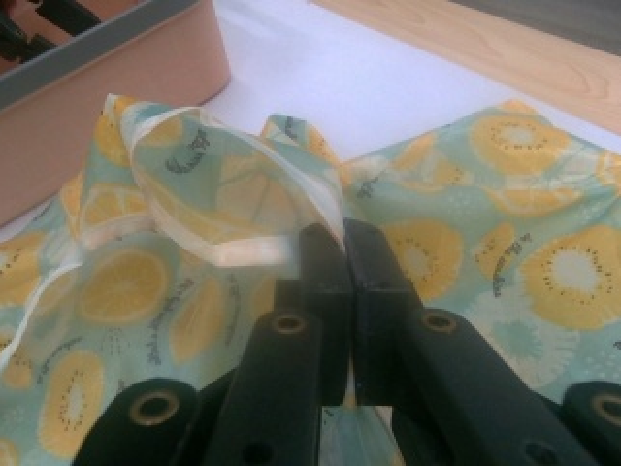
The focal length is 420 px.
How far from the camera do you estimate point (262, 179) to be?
0.122 m

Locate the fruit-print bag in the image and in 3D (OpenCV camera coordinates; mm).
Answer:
[493, 255], at (83, 10, 192)

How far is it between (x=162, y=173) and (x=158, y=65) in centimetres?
18.9

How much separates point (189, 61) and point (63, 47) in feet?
0.272

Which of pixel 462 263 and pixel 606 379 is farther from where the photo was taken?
pixel 462 263

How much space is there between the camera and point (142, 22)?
258mm

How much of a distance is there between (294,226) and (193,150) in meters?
0.040

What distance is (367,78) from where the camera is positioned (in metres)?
0.318

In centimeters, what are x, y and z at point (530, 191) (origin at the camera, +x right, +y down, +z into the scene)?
(10.6, -2.0, 20.4)

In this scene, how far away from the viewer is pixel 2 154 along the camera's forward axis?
255 mm

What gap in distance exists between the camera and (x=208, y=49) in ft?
0.995

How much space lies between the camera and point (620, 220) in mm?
175

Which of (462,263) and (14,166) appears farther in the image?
(14,166)

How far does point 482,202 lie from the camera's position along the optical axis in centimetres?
20.5

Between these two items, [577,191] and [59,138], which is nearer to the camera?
[577,191]

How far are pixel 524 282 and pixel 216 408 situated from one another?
15.9cm

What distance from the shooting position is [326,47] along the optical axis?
350 millimetres

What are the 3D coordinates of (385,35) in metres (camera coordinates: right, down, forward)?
(0.061, -0.162, 0.346)
